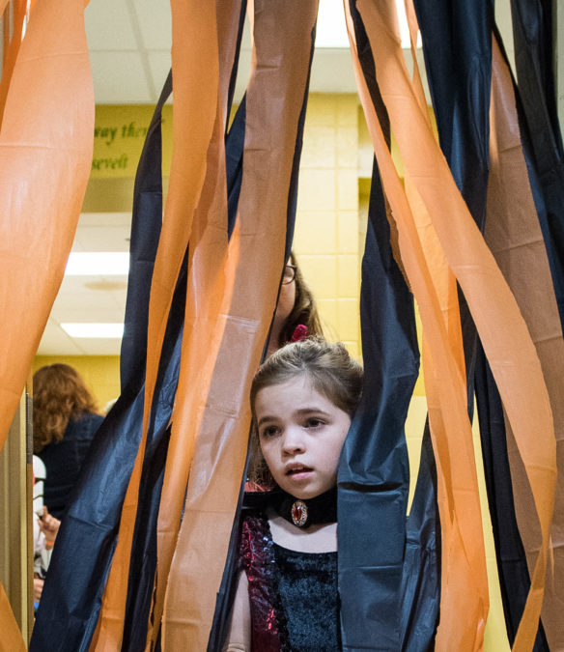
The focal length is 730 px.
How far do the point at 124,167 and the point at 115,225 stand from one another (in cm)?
74

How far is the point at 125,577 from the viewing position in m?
0.66

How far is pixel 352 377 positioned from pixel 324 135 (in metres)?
2.22

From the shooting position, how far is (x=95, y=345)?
26.2 ft

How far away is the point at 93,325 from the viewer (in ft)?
22.5

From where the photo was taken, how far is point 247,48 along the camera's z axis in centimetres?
271

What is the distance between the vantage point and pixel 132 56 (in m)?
2.76

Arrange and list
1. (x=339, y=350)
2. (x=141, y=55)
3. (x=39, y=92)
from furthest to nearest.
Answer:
(x=141, y=55), (x=339, y=350), (x=39, y=92)

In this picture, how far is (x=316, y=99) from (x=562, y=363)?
2549 mm

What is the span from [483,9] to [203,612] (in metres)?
0.64

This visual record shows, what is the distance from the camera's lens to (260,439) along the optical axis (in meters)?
0.92

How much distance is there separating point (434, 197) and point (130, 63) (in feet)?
7.99

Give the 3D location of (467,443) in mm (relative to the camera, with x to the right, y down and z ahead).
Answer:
(162, 103, 639)

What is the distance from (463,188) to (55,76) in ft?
1.28

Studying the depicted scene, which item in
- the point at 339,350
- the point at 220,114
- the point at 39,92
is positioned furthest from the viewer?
the point at 339,350

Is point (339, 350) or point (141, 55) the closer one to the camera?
point (339, 350)

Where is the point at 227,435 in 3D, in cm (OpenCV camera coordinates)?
(-5, 11, 71)

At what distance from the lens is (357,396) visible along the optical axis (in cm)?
92

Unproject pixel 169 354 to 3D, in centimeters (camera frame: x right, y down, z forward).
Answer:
(-11, 3, 74)

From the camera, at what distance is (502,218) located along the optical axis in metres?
0.72

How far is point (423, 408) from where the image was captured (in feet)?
7.94

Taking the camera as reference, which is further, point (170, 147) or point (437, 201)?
point (170, 147)
